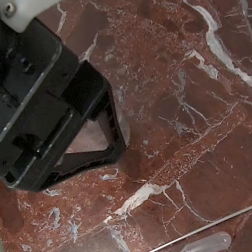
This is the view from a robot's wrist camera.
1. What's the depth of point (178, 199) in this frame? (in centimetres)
24.6 cm
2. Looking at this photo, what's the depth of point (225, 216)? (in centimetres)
22.8 cm
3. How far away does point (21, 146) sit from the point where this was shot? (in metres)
0.170 m
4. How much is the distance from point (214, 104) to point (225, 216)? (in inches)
3.4 in
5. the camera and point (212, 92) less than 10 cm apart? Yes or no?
no
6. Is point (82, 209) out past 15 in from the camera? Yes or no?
no
